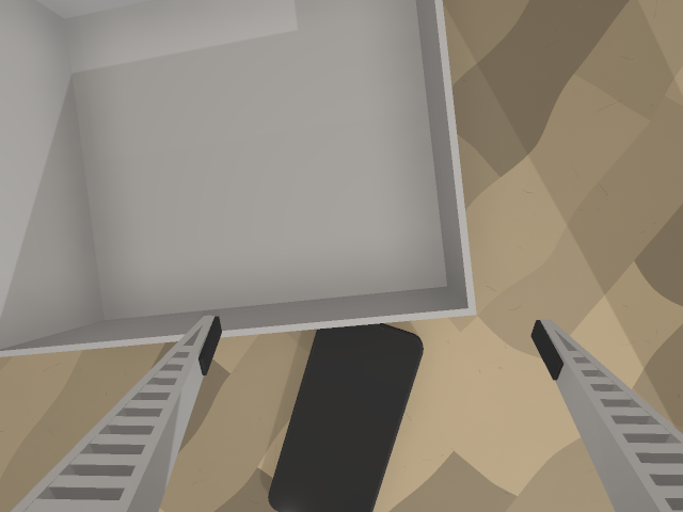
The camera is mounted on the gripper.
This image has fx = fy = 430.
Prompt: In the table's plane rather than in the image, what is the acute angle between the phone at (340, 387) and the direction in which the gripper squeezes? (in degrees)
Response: 74

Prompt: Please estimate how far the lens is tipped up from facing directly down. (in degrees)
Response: 8

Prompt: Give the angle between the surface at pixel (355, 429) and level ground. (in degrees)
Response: 0

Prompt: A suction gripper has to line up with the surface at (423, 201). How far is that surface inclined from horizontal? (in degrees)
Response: 0

